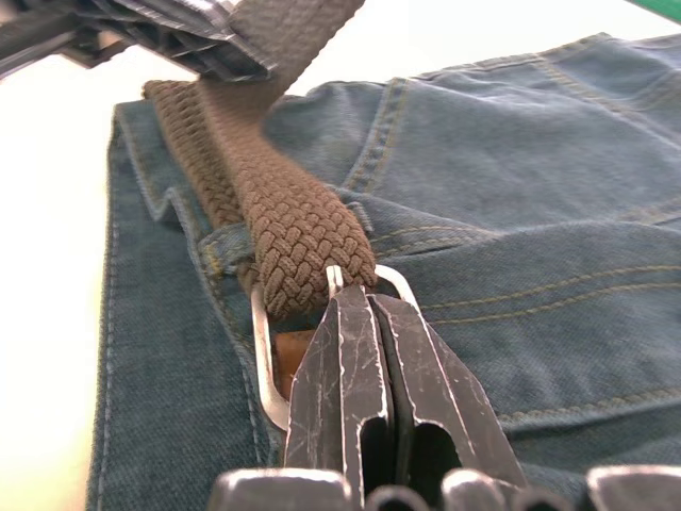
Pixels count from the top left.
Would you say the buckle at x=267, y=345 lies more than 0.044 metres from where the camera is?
yes
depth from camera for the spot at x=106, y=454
0.103 metres
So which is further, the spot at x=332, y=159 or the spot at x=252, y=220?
the spot at x=332, y=159
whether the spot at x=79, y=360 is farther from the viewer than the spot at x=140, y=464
yes
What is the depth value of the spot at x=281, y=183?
0.126 metres
